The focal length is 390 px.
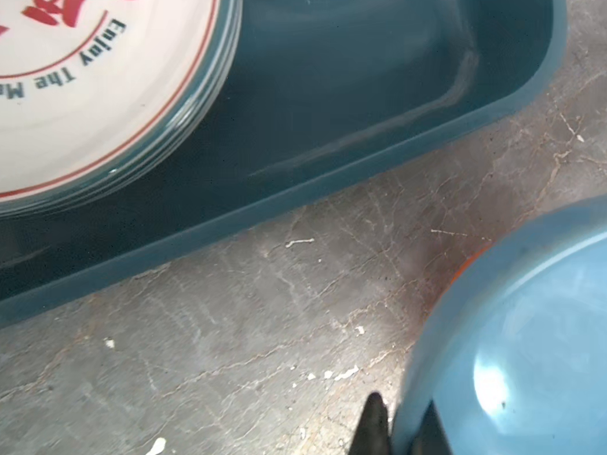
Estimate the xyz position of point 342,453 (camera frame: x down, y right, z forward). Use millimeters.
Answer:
(116, 24, 228)

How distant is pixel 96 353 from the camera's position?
9.07 inches

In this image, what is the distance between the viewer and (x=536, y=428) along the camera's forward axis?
0.366 ft

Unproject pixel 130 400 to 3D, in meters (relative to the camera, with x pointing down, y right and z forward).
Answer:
(0.079, -0.081, 0.230)

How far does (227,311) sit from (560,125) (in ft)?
0.760

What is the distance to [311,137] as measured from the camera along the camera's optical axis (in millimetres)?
222

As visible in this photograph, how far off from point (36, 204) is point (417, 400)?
0.552ft

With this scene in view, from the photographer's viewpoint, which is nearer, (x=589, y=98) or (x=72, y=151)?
(x=72, y=151)

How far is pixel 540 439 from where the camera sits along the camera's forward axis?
112 mm

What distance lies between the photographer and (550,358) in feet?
0.346

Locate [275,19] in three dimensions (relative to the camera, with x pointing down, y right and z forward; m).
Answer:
(-0.110, -0.014, 0.222)

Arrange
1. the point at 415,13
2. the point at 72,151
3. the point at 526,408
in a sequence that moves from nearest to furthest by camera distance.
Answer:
the point at 526,408 → the point at 72,151 → the point at 415,13

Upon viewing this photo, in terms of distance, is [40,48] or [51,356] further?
[51,356]

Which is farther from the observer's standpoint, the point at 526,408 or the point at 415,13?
the point at 415,13

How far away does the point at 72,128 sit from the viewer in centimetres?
19.5

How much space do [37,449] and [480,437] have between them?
21.2 cm

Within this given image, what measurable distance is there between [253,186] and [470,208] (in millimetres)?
128

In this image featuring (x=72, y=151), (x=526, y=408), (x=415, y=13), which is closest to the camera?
(x=526, y=408)

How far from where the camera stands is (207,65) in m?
0.178

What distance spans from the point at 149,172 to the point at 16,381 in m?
0.109

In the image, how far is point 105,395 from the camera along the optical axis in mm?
231

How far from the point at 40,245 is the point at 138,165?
0.242 feet

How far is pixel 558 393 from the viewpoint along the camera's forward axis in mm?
108
